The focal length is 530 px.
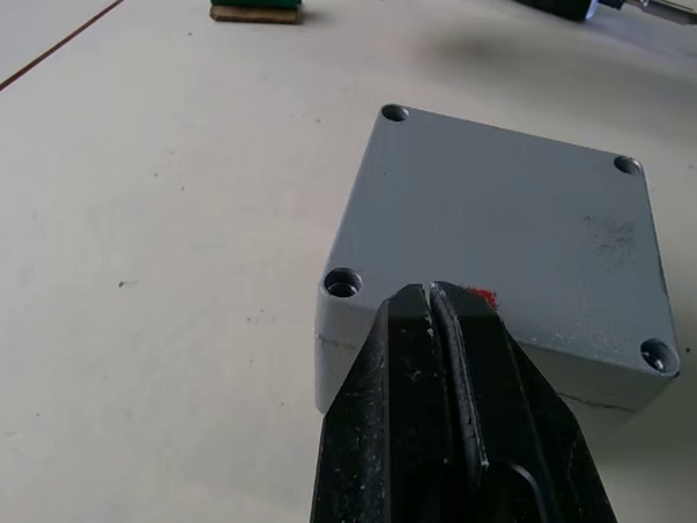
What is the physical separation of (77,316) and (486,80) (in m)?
0.21

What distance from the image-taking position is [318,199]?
20.2 centimetres

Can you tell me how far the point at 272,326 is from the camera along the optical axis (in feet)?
0.55

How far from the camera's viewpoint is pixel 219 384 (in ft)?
0.50

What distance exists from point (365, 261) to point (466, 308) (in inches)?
1.12

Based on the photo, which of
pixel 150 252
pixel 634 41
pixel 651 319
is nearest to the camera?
pixel 651 319

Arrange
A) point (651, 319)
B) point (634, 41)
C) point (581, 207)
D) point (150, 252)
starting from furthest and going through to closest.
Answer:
point (634, 41), point (150, 252), point (581, 207), point (651, 319)

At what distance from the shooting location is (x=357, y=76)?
0.26m

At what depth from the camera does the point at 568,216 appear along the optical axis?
12.6cm

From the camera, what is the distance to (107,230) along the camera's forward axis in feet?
0.61

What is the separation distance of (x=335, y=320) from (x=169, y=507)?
6.7cm

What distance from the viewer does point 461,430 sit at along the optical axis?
0.206 ft

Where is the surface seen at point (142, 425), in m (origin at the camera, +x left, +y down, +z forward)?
(0.055, 0.044, 0.144)

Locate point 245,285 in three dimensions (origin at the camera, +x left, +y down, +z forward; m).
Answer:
(0.033, 0.008, 0.175)

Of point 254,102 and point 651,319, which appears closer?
point 651,319

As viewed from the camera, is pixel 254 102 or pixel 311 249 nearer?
pixel 311 249

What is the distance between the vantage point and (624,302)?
11.0 centimetres

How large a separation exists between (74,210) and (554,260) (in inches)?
6.31

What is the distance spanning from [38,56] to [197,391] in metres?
0.19

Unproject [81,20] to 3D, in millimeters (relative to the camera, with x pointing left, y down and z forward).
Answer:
(132, -119, 266)

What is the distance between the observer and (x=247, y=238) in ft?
0.61

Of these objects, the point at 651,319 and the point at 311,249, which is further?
the point at 311,249

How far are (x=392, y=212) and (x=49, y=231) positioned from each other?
0.13 meters
